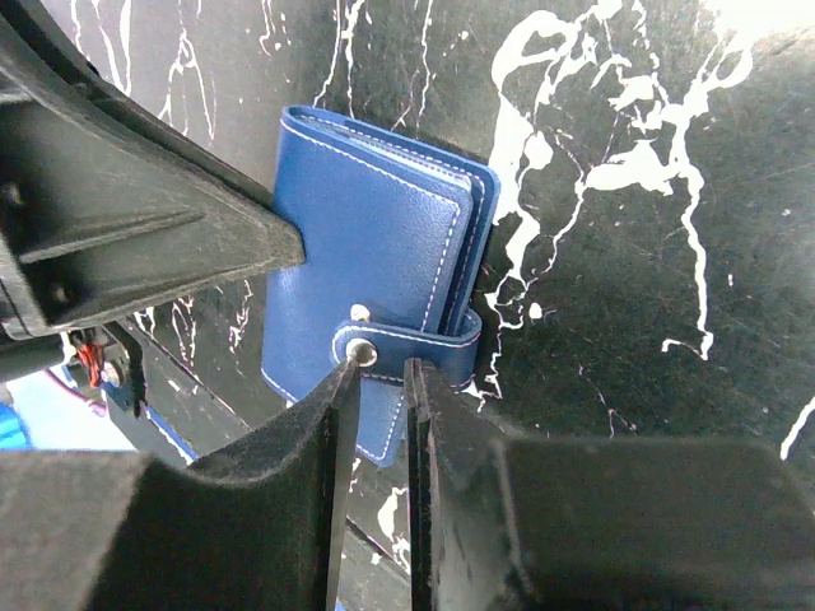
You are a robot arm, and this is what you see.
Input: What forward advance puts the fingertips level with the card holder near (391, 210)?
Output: 2.8 cm.
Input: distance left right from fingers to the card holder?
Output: Maybe 0.4 cm right.
